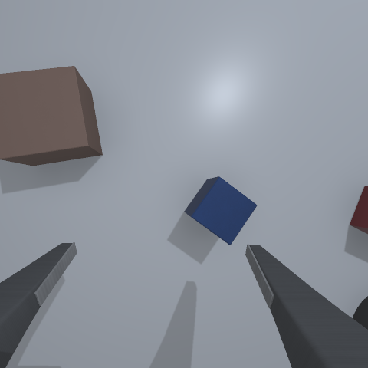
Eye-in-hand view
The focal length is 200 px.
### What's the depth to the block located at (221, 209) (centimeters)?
14.7 centimeters.

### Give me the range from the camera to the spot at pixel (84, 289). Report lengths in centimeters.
16.7 centimeters.

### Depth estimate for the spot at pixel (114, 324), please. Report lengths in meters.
0.169 meters.

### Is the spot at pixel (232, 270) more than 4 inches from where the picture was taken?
Yes.

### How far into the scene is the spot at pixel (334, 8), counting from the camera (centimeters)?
20.9 centimeters.

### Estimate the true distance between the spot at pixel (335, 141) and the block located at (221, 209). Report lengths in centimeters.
15.1 centimeters.

